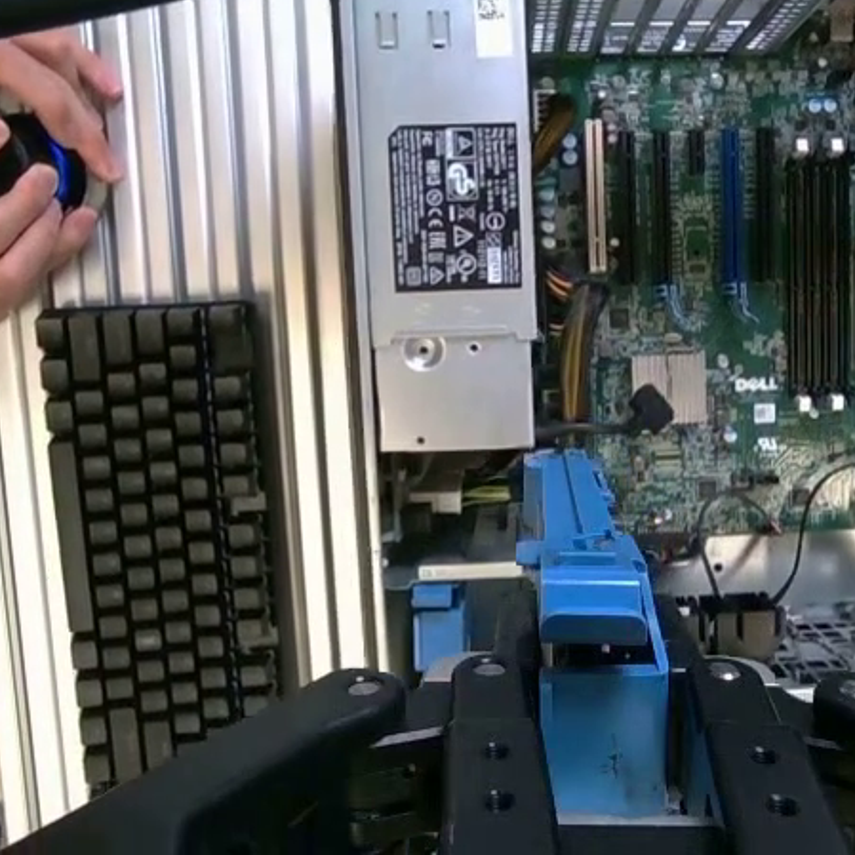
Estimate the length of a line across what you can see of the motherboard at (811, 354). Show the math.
Actual size: about 29.3 cm
Edge pixels: (797, 44), (819, 527)
Apparent size = sqrt((819 - 797)^2 + (527 - 44)^2) = 484 px
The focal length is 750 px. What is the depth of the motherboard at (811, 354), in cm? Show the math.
Distance from the camera = focal length * actual size / apparent size = 750 * 29.3 / 484 = 45.4 cm
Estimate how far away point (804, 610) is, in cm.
48.0
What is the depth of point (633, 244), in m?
0.440
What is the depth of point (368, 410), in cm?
29.8
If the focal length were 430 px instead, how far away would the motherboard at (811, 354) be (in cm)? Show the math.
Distance from the camera = focal length * actual size / apparent size = 430 * 29.3 / 484 = 26.0 cm
